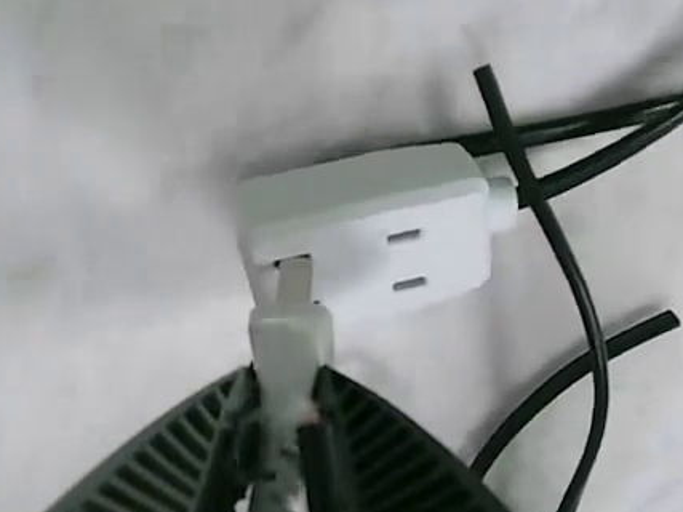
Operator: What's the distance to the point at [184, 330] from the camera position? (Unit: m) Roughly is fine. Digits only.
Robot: 0.17
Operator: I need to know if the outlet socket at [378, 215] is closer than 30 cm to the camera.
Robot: Yes
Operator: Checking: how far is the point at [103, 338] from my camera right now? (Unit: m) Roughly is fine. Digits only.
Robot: 0.17
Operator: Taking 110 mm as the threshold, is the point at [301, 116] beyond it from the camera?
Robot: Yes
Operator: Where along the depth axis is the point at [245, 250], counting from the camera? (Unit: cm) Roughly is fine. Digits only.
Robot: 15
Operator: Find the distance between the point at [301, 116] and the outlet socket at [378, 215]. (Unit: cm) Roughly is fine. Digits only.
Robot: 3
